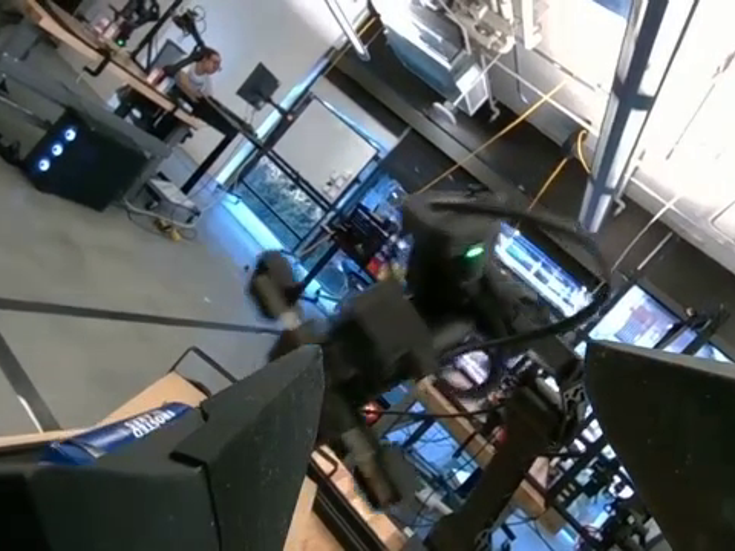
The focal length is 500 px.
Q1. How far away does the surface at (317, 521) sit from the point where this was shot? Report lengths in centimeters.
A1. 79.6 cm

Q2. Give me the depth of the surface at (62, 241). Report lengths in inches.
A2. 89.7 in

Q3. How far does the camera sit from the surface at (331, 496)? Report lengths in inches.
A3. 33.1 in

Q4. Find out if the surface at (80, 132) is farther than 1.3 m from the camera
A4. yes

